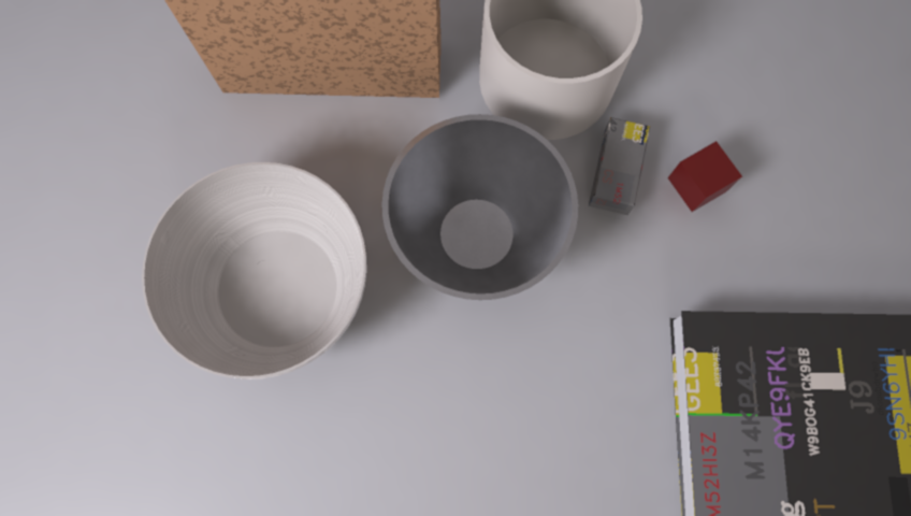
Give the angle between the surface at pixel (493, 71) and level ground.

Approximately 90 degrees.

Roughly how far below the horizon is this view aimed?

Approximately 75 degrees.

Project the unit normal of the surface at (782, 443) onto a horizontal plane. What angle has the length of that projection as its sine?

Approximately 0 degrees.

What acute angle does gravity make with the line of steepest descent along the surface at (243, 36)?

Approximately 0 degrees.

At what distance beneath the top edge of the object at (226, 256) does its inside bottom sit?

Approximately 55 mm.

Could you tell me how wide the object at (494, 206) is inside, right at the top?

Approximately 102 mm.

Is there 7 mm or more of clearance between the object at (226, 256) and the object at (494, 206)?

Yes.

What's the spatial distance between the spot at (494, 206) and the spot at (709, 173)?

Approximately 133 mm.

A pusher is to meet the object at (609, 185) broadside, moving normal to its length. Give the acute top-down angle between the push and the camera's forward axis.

Approximately 76 degrees.

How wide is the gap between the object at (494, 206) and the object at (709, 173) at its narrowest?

Approximately 81 mm.

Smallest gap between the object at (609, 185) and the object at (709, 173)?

Approximately 20 mm.

